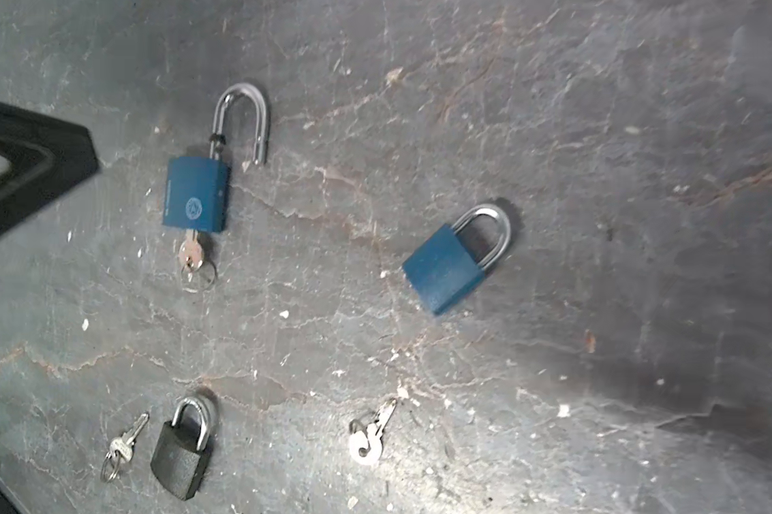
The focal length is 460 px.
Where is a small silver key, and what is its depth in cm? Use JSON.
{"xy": [122, 445], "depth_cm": 28.3}
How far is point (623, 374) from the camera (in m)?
0.156
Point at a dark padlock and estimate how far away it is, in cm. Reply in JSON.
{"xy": [181, 457], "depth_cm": 24.5}
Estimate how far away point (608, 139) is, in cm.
15.7
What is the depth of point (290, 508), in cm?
22.5
